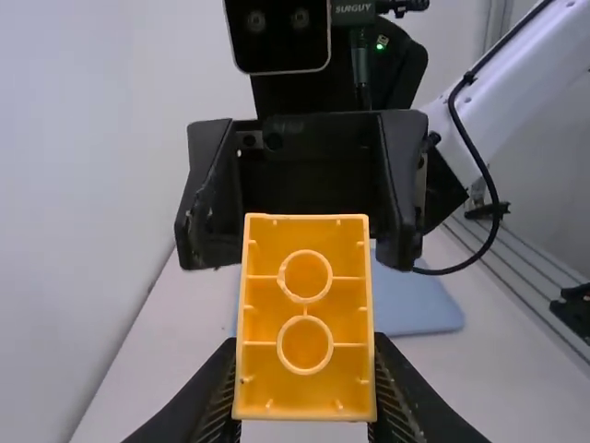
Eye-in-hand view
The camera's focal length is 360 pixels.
(1) Would the yellow block make it through a 5 cm-wide passage?
A: No
B: Yes
Solution: B: Yes
(2) What would the yellow block measure tip to tip?
A: 4.7 cm
B: 7.6 cm
C: 12.1 cm
Solution: A: 4.7 cm
(3) The yellow block — depth?
A: 14.3 cm
B: 39.8 cm
C: 8.5 cm
D: 23.8 cm
Solution: C: 8.5 cm
